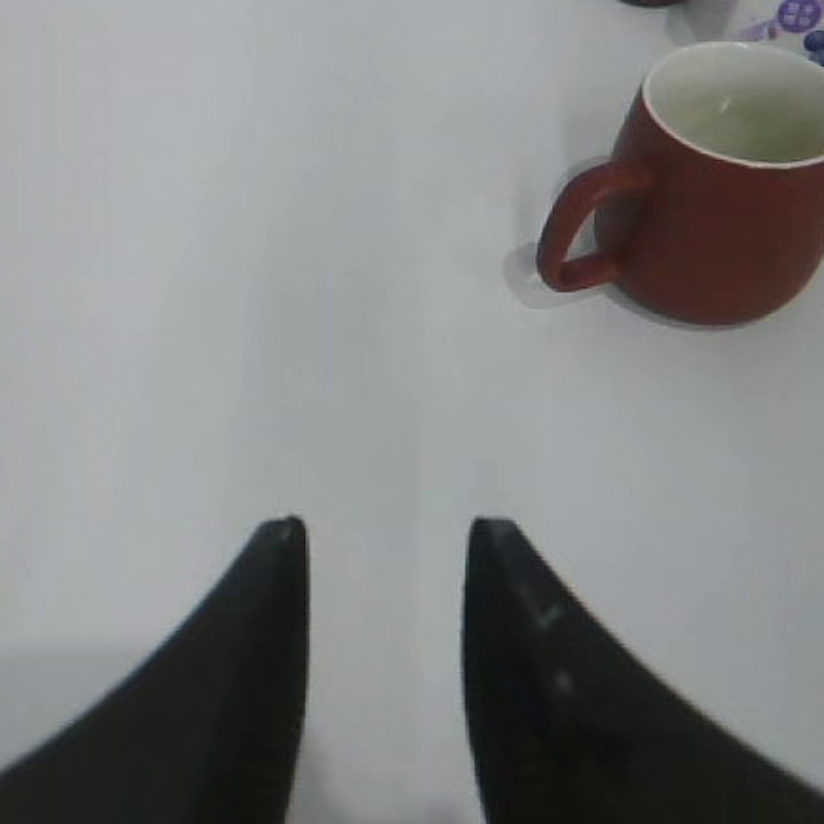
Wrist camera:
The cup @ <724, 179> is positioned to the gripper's right.
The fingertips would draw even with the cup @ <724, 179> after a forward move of 22.6 centimeters.
